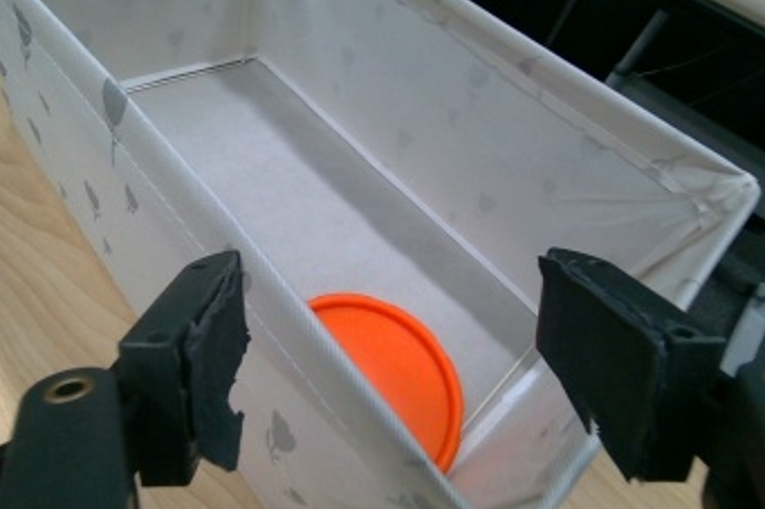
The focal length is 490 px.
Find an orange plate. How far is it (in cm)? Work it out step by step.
Position in the image: (389, 344)
Edges: (348, 293), (459, 429)
Size in the image = √((459 - 348)² + (429 - 293)²) = 176 px
Real size ≈ 12.5 cm
Depth = focal length · real size / size in the image = 490 · 12.5 / 176 = 34.8 cm
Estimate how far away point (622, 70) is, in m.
1.46
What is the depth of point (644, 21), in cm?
160.6
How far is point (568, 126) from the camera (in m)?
0.35
